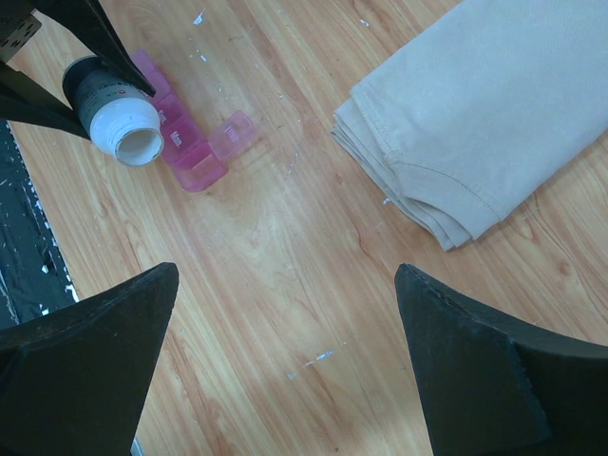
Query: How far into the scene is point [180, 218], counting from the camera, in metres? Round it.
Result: 0.33 metres.
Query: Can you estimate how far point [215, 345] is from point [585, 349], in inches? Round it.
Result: 11 inches.
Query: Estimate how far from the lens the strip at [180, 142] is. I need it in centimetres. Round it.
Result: 32 centimetres.
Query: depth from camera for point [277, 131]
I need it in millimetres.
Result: 327 millimetres.
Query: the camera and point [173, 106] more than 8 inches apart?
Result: Yes.
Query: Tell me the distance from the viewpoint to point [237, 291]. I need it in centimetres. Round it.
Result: 31 centimetres.
